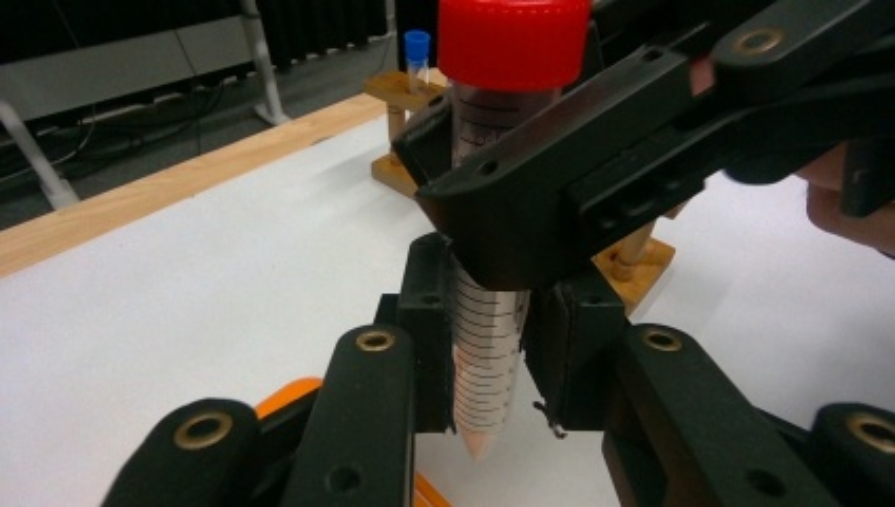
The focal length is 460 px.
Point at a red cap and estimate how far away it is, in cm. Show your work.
Position in the image: (511, 41)
Opposite edges: (440, 45), (583, 45)
Span in the image = 583 - 440 = 143 px
Physical span ~ 2.0 cm
Distance = focal length * physical span / span in the image = 460 * 2.0 / 143 = 6.4 cm
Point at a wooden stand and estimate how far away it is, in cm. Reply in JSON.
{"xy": [387, 87], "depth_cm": 34.0}
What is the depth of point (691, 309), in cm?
29.3
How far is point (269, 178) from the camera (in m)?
0.401
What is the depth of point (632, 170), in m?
0.066
